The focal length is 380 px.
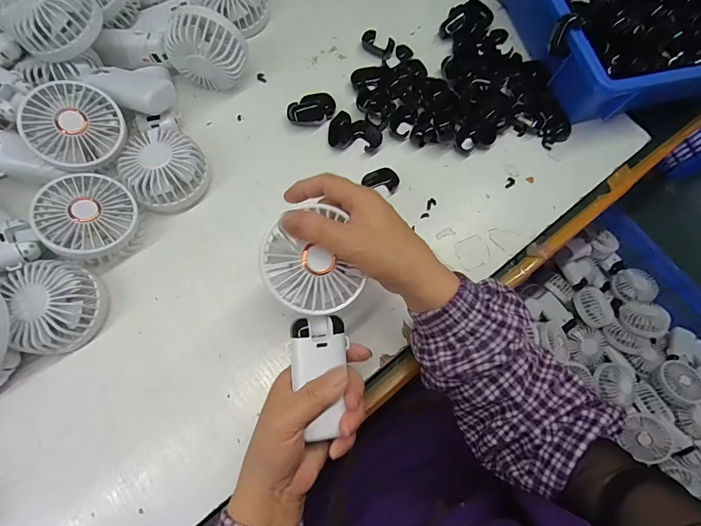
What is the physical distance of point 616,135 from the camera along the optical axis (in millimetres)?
498

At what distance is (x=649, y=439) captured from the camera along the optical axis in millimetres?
748

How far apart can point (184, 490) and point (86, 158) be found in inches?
13.07

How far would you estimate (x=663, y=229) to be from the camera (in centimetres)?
153.3

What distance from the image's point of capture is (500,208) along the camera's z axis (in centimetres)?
45.1

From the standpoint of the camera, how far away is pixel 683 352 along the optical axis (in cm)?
86.9

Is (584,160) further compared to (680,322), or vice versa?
(680,322)

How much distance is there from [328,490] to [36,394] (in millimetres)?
305

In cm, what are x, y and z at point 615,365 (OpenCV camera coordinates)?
(57.3, 22.2, 83.1)

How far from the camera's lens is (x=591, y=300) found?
2.814 feet

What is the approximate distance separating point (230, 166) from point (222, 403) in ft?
0.868

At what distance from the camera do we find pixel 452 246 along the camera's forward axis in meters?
0.435

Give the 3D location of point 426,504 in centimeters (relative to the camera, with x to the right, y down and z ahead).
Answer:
(7.4, 23.5, 37.4)

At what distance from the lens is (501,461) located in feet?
1.118

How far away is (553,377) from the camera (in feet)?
1.030

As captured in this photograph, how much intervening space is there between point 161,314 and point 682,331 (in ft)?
3.621

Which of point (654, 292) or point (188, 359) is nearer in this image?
point (188, 359)

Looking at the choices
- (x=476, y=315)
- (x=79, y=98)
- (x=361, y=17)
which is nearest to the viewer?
(x=476, y=315)

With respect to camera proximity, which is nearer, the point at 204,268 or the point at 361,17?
the point at 204,268

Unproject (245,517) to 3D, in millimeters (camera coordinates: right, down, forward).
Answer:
(-78, 188, 283)

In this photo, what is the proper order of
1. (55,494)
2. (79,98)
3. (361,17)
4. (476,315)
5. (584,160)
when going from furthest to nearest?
1. (361,17)
2. (584,160)
3. (79,98)
4. (55,494)
5. (476,315)

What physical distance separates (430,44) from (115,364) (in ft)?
1.792

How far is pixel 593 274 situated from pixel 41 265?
3.505ft
